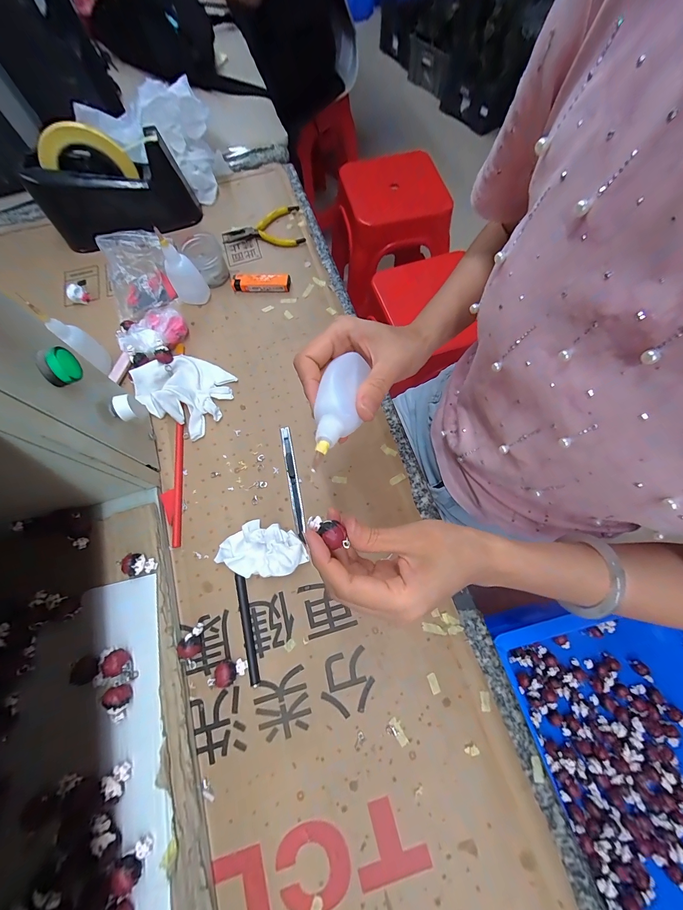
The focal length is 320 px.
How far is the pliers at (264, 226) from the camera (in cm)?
48.8
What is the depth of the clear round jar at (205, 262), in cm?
45.7
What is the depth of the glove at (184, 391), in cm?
39.1
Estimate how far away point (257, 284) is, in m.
0.441
